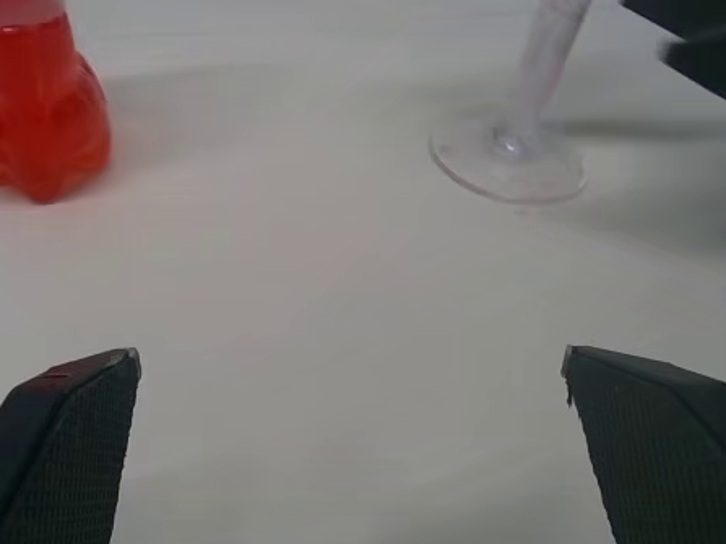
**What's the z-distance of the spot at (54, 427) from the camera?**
Estimated at 0.066 m.

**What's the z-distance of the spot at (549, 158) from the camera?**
Estimated at 0.294 m.

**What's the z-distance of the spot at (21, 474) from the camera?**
Estimated at 0.059 m.

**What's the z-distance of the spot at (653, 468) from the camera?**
Estimated at 0.080 m.

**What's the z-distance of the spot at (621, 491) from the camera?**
Estimated at 0.088 m.

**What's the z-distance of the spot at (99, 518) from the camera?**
Estimated at 0.078 m.

